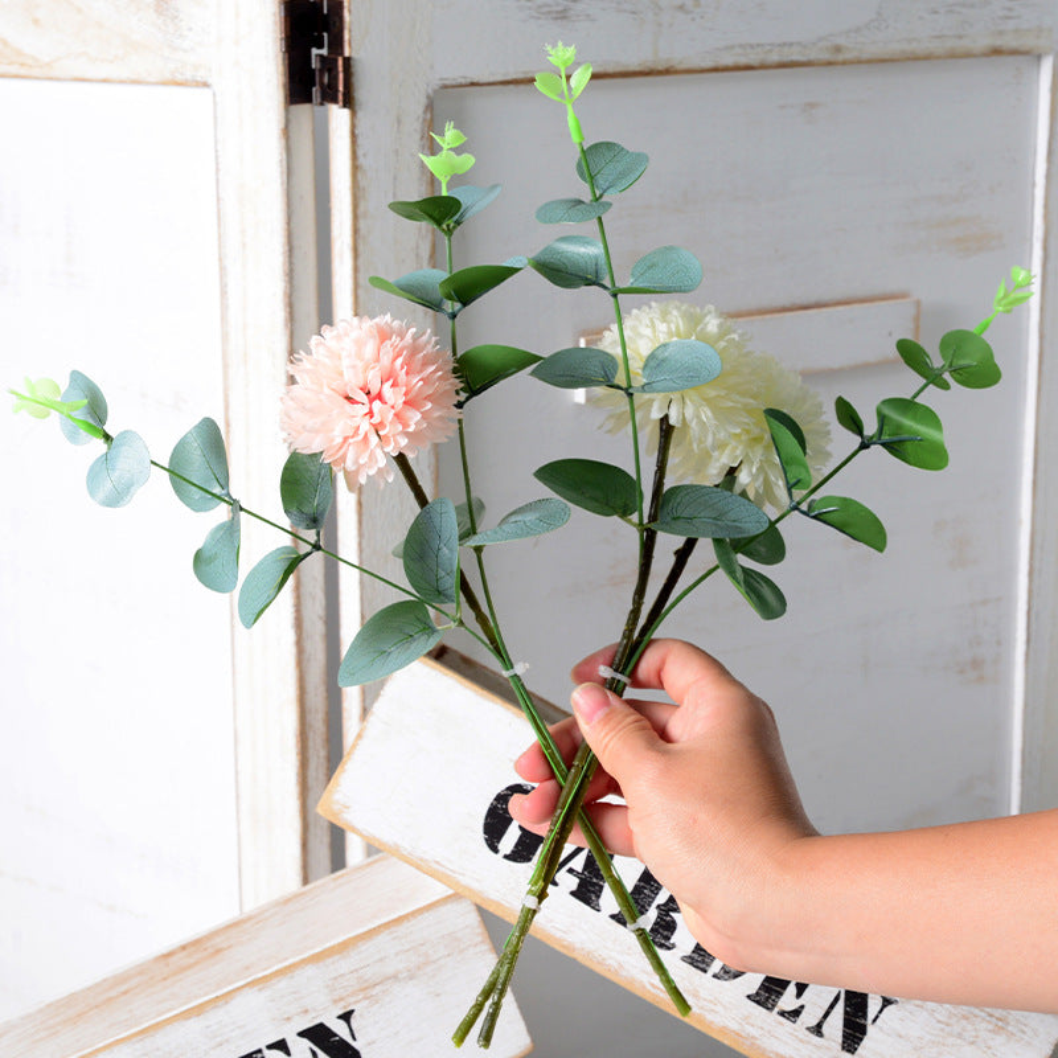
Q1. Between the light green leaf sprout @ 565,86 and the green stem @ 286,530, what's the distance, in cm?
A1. approximately 17.6 cm

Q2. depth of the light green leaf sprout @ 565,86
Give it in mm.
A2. approximately 664 mm

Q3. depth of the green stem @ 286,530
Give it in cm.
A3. approximately 65.9 cm

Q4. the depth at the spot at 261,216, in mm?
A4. approximately 826 mm

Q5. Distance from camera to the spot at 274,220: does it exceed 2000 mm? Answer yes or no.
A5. no

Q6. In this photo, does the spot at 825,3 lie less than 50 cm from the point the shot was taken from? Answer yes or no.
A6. no

